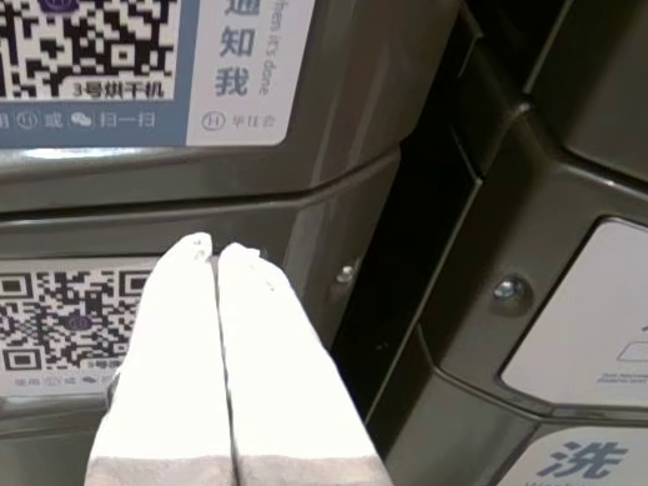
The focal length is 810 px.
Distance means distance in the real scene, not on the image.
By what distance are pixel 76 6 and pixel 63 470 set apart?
252 millimetres

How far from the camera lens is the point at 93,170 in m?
0.247

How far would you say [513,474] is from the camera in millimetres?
449

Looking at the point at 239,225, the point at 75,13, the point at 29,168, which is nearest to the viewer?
the point at 75,13

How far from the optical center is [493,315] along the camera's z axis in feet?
1.223

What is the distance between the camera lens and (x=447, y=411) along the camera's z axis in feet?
1.403

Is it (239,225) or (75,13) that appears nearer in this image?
(75,13)

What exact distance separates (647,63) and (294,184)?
115 millimetres

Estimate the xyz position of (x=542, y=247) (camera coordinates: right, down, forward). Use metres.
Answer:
(0.082, 0.003, 0.343)

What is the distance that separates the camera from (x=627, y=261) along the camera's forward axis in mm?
337

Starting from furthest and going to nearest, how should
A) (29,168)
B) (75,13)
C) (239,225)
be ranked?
(239,225) > (29,168) > (75,13)

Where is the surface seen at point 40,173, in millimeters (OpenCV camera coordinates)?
(-87, -22, 241)

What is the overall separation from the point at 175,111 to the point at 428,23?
8.5 cm

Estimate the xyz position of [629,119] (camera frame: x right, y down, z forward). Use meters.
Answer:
(0.098, -0.040, 0.303)

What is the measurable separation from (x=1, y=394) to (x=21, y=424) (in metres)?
0.023

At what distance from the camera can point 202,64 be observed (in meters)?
0.234

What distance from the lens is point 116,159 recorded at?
0.809 ft

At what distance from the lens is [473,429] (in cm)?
42.9

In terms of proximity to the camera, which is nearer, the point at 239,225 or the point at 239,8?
the point at 239,8

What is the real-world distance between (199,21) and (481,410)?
0.262 m

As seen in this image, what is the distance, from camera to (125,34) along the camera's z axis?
0.220 meters

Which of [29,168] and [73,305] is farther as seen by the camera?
[73,305]

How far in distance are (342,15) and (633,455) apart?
0.305 metres
